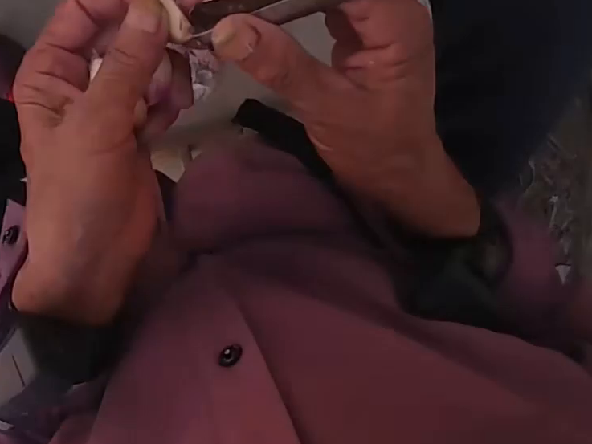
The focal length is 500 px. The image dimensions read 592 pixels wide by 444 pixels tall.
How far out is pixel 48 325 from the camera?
181mm

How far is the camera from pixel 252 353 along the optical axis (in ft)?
0.72

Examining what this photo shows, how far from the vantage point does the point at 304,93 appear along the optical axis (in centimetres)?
18.2

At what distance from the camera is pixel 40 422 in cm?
22.9

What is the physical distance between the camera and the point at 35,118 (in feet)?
0.58

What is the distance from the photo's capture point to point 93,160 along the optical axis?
171 mm

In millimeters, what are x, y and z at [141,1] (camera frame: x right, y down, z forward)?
(-58, -88, 175)

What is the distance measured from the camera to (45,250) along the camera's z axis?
0.603ft

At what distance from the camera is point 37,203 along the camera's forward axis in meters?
0.18

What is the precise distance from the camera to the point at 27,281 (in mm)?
194
